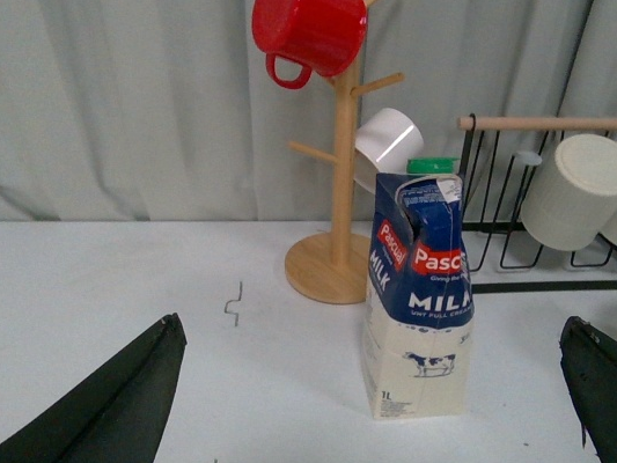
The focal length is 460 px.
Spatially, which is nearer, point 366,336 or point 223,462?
point 223,462

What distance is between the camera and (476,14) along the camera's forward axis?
1.514 feet

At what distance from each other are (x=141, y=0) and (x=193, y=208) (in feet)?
0.827

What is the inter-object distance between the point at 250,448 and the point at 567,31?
0.517 metres

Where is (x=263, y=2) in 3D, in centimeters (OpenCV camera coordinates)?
(-3.6, -18.2, 36.4)

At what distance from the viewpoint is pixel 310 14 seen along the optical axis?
335 millimetres

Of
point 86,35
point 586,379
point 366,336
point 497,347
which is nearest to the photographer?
point 586,379

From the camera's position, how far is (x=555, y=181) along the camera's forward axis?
42.3 centimetres

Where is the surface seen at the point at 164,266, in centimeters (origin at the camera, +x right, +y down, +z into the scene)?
(-16.6, 4.1, 54.1)

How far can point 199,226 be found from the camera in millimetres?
617

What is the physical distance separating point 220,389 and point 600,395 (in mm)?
352

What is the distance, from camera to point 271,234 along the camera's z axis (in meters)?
0.600

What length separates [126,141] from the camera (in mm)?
541

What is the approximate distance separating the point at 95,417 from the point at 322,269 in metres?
0.450

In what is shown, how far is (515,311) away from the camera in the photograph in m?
0.475

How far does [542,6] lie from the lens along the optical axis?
1.477 ft

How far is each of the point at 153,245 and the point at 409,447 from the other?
0.381m

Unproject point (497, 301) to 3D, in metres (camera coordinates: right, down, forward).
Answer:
(0.202, 0.075, 0.489)

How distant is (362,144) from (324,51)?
4.82 inches

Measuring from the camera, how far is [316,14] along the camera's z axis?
337 mm

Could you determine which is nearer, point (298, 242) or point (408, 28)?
point (408, 28)

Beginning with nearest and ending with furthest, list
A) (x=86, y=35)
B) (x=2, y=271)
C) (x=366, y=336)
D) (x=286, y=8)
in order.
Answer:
(x=286, y=8)
(x=366, y=336)
(x=86, y=35)
(x=2, y=271)
